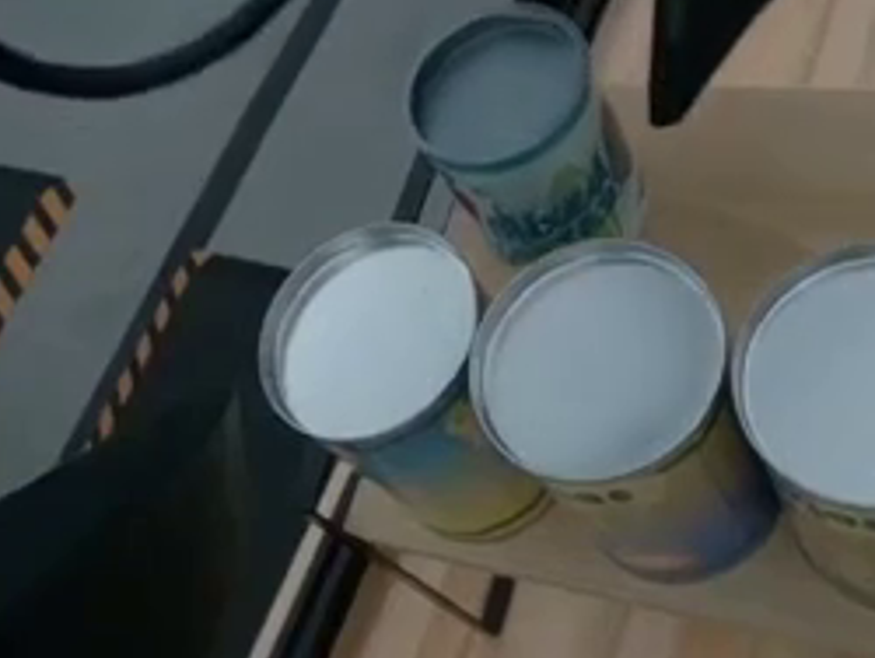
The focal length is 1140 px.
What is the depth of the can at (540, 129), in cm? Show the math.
True size ≈ 6.0 cm
Opposite edges: (434, 171), (607, 104)
Size in pixels = √((607 - 434)² + (171 - 104)²) = 186 px
Distance from the camera = focal length × true size / size in pixels = 1140 × 6.0 / 186 = 36.8 cm
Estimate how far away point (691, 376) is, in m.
0.277
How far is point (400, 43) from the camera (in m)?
1.957
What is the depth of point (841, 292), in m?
0.273
